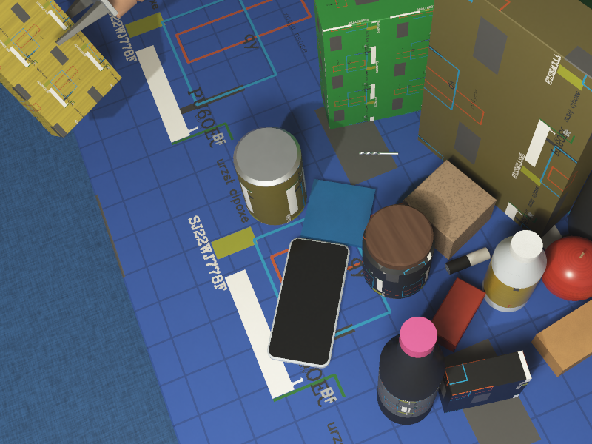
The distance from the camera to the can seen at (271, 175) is 880 mm.
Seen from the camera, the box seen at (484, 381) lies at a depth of 799 mm.
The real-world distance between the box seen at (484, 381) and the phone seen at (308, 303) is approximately 219 mm.
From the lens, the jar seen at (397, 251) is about 843 mm away.
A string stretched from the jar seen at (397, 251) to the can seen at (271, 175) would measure 157 mm.
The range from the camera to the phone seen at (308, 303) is 925 mm.
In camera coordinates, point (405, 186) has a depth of 985 mm.
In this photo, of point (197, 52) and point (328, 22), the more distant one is point (197, 52).
